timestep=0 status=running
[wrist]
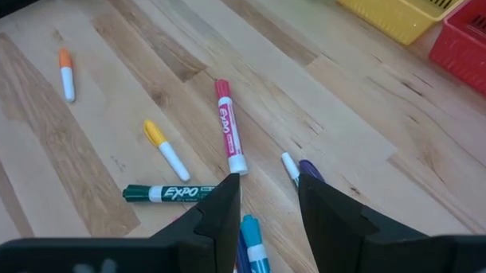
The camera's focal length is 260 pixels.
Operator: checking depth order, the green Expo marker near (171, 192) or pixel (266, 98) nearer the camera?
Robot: the green Expo marker near (171, 192)
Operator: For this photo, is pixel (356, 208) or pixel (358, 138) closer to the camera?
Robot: pixel (356, 208)
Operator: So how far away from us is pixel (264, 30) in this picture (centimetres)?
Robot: 36.8cm
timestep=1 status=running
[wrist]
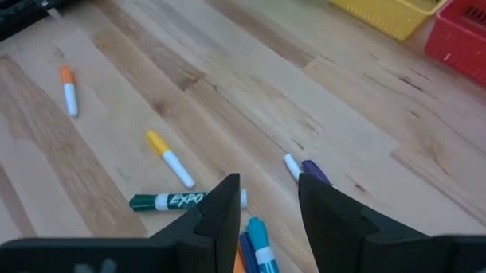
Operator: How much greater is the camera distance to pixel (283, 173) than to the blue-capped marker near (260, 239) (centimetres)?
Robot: 4.3cm
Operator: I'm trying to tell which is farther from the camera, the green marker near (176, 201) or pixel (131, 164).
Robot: pixel (131, 164)
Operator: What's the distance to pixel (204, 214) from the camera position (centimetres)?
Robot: 6.9cm
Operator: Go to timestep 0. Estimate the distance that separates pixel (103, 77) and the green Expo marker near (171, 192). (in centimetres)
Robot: 19.6cm
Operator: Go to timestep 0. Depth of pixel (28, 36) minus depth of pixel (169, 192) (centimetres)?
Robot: 12.1cm
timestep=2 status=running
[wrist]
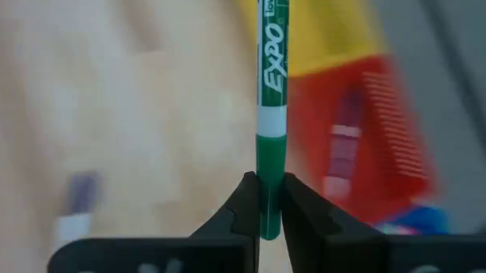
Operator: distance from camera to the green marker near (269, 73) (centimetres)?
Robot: 8.6cm
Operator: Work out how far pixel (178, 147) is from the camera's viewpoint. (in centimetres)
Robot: 26.0cm
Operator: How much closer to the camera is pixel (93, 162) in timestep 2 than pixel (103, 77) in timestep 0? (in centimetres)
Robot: 10.1cm
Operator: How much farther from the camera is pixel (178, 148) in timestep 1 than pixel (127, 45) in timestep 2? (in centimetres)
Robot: 4.4cm
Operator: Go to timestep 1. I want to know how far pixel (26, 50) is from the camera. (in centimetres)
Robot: 39.5cm
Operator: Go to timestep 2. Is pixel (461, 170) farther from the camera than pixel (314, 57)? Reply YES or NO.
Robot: YES
